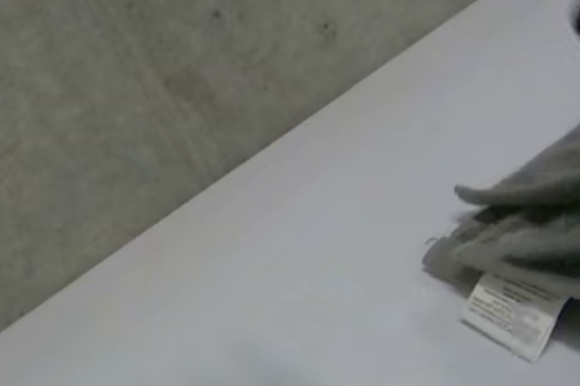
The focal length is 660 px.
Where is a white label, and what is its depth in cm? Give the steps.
Pixel: (513, 309)
Endpoints: (498, 341), (525, 282)
Apparent span = √((525 − 498)² + (341 − 282)²) = 65 px
Physical span ≈ 2.8 cm
Depth = focal length × physical span / apparent span = 660 × 2.8 / 65 = 28.4 cm
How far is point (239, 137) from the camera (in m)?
0.721
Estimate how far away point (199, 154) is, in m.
0.702
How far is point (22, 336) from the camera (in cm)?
57.4
